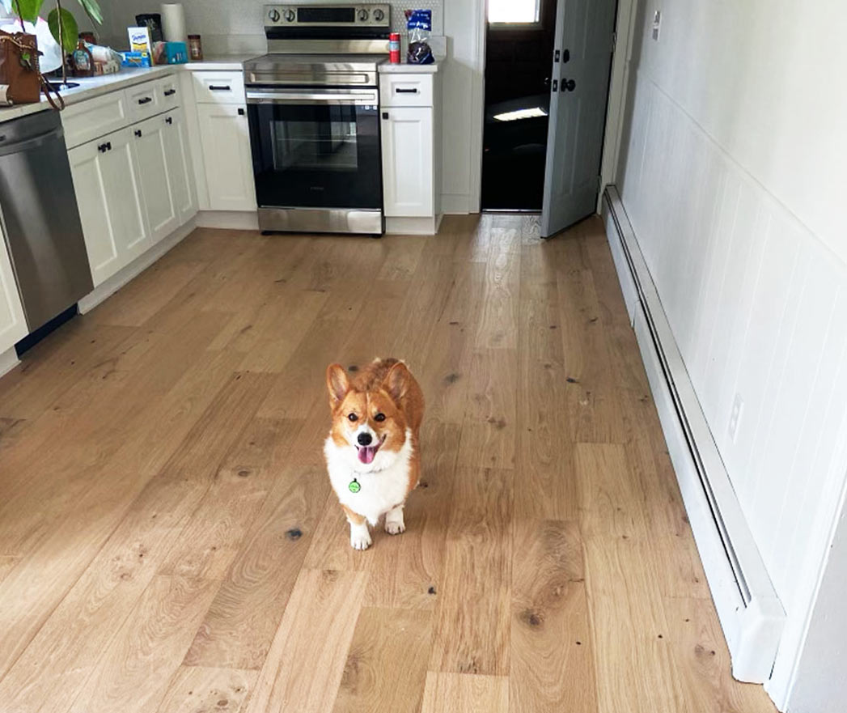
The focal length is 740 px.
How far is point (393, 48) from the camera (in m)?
4.13
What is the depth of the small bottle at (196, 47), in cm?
435.9
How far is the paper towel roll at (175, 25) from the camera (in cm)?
434.0
